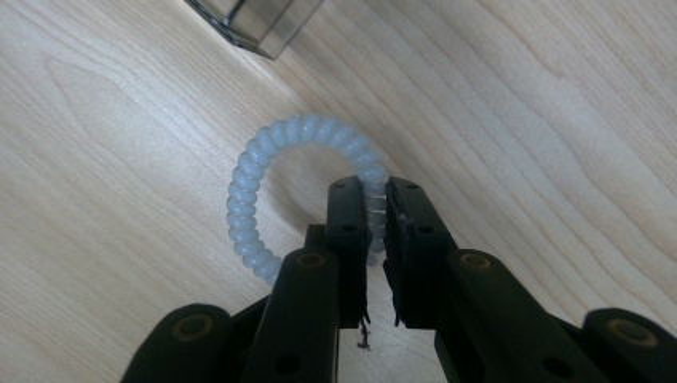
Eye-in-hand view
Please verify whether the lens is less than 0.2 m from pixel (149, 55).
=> yes
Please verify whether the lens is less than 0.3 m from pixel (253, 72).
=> yes
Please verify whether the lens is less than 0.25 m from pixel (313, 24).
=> yes
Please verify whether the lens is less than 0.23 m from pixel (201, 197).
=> yes
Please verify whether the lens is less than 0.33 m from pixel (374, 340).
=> yes
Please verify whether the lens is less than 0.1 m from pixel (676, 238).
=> no
